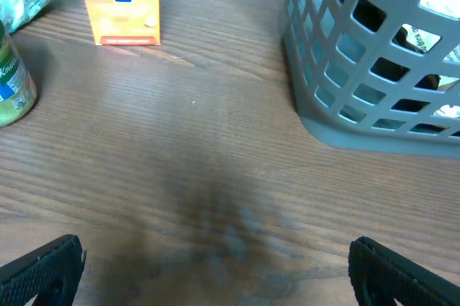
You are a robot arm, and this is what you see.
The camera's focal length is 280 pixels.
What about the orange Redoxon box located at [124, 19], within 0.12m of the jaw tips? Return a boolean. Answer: false
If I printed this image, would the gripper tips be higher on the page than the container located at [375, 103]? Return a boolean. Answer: false
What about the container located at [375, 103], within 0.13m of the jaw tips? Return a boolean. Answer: false
